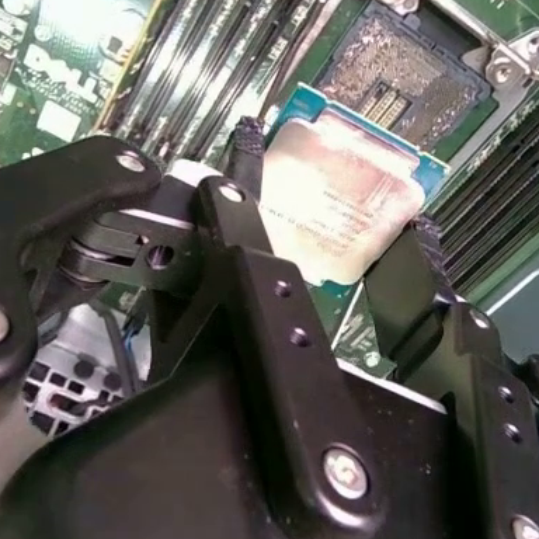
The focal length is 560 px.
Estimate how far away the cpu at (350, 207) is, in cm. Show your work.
Physical size ≈ 4.2 cm
Opposite edges: (264, 157), (398, 235)
Size in pixels = √((398 - 264)² + (235 - 157)²) = 155 px
Distance = focal length × physical size / size in pixels = 560 × 4.2 / 155 = 15.2 cm
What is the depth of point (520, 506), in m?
0.071
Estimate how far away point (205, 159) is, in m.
0.208
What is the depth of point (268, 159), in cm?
13.8
